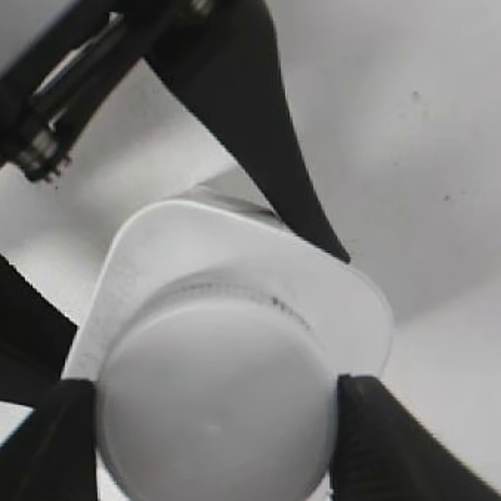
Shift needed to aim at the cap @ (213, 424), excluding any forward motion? 0.1 cm to the left, 0.5 cm up.
